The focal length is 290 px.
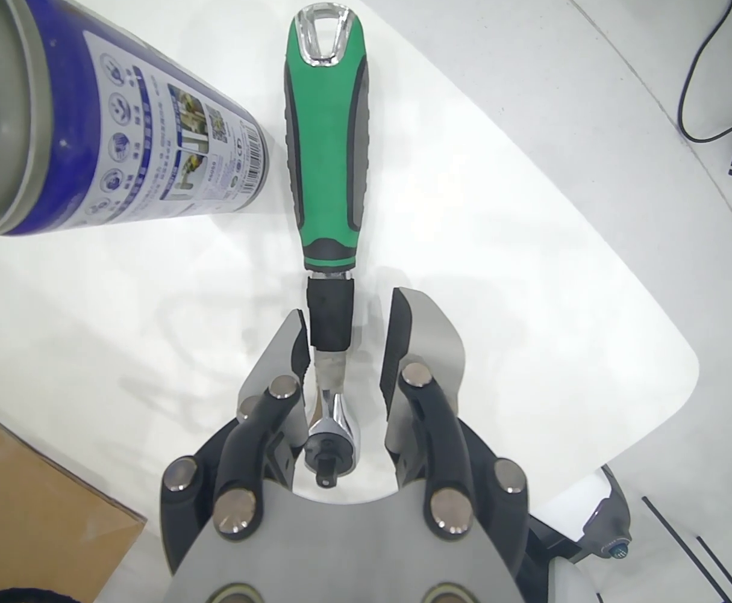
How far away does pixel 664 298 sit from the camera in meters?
0.743

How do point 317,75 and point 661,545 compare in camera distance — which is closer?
point 317,75

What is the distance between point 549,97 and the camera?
61.0 centimetres

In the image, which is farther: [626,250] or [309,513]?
[626,250]

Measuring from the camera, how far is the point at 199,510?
61mm

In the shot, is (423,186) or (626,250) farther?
(626,250)

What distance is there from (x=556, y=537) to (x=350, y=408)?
0.797m

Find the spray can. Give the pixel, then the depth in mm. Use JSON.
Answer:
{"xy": [102, 114], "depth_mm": 47}

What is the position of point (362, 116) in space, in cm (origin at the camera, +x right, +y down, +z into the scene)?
(-0.1, -6.4, 9.9)

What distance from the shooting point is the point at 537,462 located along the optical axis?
0.173 metres

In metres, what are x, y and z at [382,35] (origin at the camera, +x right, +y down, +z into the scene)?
(0.006, -0.104, 0.107)

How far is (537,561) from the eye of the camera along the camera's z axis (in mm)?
569

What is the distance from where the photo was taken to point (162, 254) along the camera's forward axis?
13.8 cm

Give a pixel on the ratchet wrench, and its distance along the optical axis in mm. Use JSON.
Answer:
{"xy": [324, 132], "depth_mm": 95}

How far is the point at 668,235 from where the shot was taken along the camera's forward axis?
2.255 ft

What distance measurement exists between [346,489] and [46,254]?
0.724 feet

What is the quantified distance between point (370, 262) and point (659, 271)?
3.158 ft

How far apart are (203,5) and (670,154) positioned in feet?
3.152

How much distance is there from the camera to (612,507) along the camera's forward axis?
0.586 metres
